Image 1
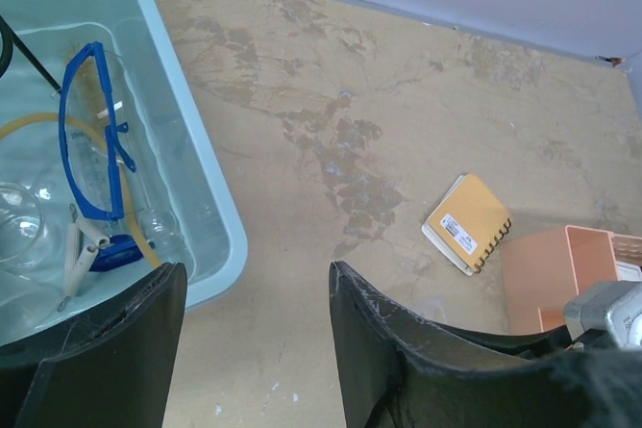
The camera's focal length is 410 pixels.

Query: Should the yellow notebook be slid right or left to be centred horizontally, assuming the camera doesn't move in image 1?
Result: left
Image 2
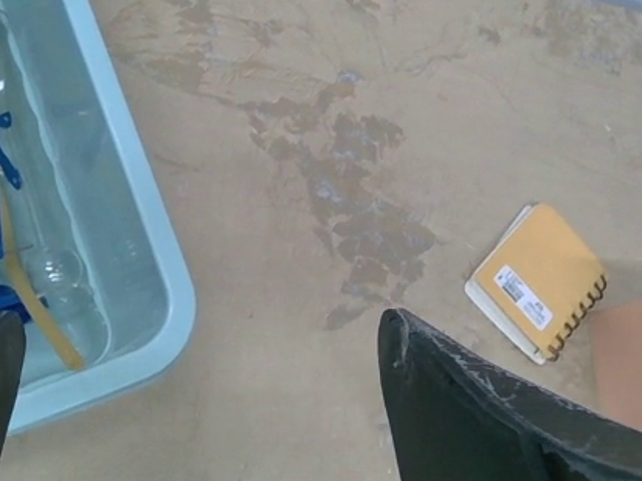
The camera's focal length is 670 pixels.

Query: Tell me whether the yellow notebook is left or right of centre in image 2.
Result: right
